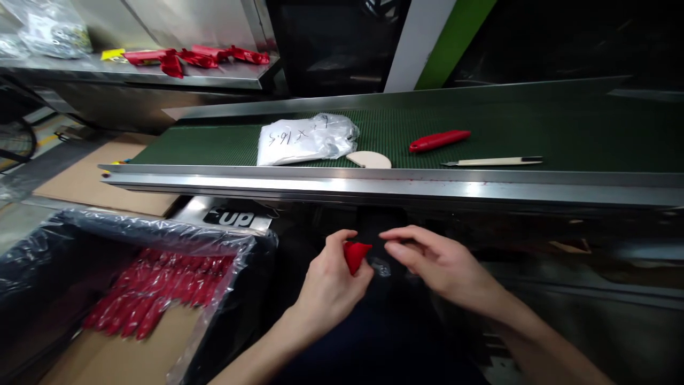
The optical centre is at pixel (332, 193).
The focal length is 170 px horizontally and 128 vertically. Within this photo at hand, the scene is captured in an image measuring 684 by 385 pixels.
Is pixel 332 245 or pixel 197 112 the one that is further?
pixel 197 112

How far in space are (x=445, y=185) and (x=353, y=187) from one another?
154 mm

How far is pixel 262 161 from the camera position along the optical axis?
14.58 inches

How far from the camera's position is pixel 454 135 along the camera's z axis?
1.095 feet

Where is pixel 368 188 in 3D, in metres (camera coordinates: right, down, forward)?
(0.067, -0.012, 0.313)

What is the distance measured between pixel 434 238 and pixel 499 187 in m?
0.201

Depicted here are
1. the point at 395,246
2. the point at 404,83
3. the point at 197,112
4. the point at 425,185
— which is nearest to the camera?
the point at 395,246

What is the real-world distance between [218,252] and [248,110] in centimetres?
55.9

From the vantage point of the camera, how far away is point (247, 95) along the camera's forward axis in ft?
1.760

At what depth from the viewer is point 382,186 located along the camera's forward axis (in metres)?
0.309

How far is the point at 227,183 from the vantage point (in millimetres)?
361

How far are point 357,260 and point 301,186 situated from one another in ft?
0.654

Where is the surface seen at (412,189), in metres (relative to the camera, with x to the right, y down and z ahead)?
(0.141, -0.009, 0.297)

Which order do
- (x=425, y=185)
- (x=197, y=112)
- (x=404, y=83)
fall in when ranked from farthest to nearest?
1. (x=197, y=112)
2. (x=404, y=83)
3. (x=425, y=185)

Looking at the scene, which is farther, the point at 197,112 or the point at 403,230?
the point at 197,112

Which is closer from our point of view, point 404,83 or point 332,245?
point 332,245

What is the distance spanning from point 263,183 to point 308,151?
0.130 meters

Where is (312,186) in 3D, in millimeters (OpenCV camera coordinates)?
(-37, -18, 329)

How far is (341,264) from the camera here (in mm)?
191

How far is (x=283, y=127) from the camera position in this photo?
0.411 metres

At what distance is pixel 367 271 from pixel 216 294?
30.3 centimetres

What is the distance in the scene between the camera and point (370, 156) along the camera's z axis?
0.336 metres

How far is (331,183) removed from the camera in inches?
12.82
